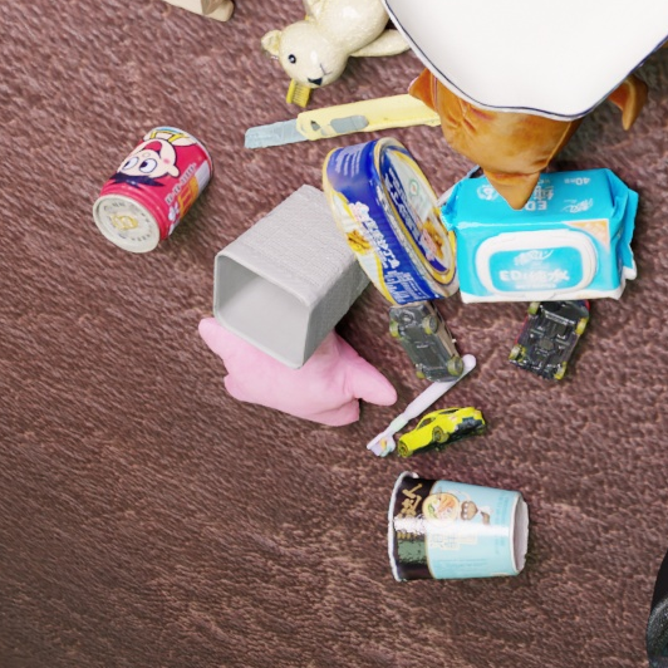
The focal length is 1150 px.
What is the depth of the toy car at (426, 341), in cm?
100.4
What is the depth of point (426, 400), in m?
1.074
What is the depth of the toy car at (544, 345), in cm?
94.6
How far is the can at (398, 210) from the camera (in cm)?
89.8
